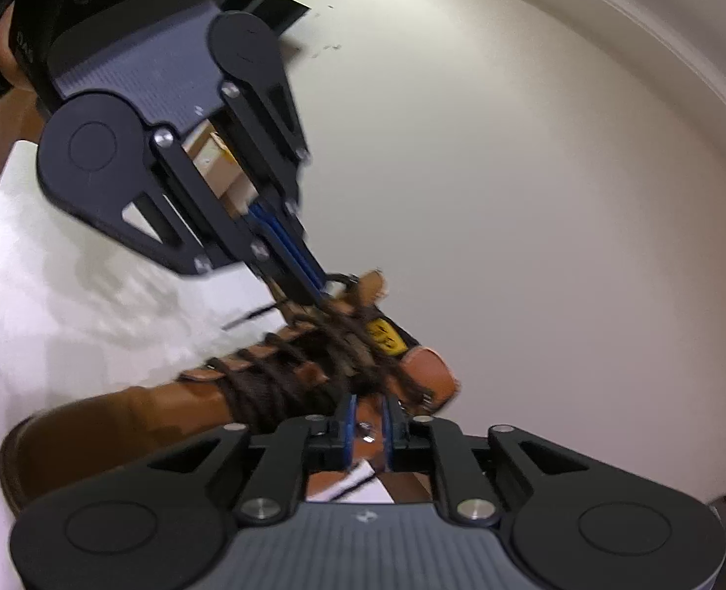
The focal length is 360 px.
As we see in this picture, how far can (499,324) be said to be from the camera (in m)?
1.675

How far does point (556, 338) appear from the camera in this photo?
156.6 centimetres

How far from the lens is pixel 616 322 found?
1.451 m

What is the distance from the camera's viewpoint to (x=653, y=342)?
4.478 feet

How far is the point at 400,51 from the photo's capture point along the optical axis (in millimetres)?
1895

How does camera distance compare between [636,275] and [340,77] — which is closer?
[636,275]

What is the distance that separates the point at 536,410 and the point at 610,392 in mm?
396

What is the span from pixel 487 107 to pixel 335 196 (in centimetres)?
98.9

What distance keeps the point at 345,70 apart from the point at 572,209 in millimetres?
1591

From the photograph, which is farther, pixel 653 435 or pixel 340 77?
pixel 340 77

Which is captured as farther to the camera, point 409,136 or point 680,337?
point 409,136

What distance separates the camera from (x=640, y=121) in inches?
53.57

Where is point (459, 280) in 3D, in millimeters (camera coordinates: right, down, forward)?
(473, -72, 1757)

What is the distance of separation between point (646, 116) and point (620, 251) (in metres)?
0.808

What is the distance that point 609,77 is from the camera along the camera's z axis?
4.629 feet

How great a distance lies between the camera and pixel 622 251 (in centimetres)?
144.3

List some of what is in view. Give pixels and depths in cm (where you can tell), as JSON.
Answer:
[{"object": "white desk", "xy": [72, 304]}, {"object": "broad pale floor", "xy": [513, 204], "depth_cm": 166.0}, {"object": "boot", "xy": [136, 417]}, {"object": "laces", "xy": [268, 388]}]

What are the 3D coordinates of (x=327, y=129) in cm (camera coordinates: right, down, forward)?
(-21.3, -100.5, 206.4)
